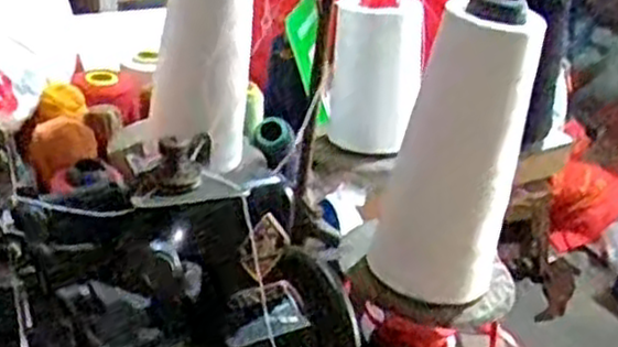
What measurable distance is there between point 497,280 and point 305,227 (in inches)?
4.98

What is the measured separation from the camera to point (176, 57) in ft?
1.83

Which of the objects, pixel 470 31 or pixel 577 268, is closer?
pixel 470 31

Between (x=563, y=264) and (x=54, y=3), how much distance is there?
1700 mm

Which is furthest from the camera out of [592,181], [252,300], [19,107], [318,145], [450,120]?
[592,181]

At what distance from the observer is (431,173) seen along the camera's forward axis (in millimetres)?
485

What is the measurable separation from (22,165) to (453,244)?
0.871 ft

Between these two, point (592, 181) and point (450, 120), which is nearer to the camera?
point (450, 120)

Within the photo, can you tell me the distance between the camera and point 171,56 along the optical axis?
1.837ft

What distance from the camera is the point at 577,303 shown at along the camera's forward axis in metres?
2.02

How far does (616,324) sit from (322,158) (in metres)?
1.54

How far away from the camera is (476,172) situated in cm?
47.2

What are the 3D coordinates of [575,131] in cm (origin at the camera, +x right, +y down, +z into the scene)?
(66.5, -10.4, 219.6)

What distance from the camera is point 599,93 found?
2.21 metres

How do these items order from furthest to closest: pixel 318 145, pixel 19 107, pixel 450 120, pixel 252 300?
pixel 318 145 → pixel 19 107 → pixel 450 120 → pixel 252 300

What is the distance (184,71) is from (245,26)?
4.9 cm

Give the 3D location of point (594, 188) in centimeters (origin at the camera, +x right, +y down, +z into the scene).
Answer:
(70.0, 3.8, 215.8)

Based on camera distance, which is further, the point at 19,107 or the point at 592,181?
the point at 592,181

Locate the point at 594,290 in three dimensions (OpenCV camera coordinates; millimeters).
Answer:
(667, 273, 2051)

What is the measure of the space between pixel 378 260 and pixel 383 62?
0.14 m

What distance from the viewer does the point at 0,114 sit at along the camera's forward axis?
520 millimetres

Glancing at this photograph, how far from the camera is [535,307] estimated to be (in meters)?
2.02

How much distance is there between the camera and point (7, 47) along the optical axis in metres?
0.55
